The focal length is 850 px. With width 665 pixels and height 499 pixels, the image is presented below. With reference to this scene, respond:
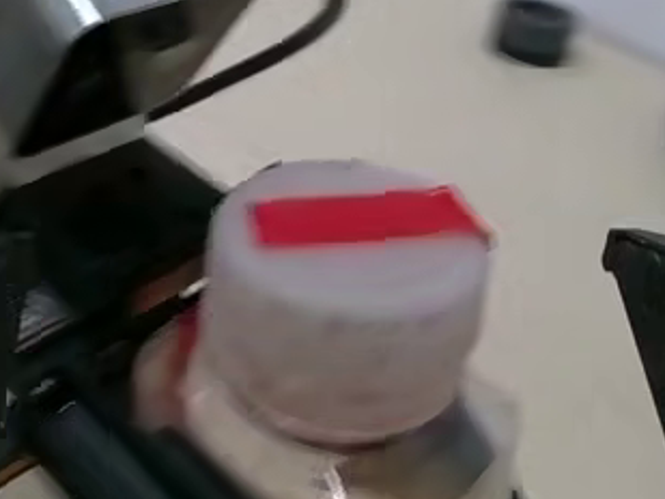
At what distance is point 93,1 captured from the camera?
118mm

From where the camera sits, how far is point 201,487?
129 mm

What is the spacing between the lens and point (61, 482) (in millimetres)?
139

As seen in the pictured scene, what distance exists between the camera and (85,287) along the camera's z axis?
0.158m

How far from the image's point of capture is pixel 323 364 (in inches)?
4.54

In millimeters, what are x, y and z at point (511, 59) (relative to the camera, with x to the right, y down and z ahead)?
(135, -146, 654)

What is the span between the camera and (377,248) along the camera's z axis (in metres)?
0.120

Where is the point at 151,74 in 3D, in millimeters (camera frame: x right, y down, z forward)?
(-33, -32, 149)

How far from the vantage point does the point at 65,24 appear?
4.61 inches

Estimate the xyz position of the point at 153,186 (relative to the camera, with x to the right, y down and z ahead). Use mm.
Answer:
(-39, -14, 180)

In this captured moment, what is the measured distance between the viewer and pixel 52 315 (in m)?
0.157

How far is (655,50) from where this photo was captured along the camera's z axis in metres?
0.687
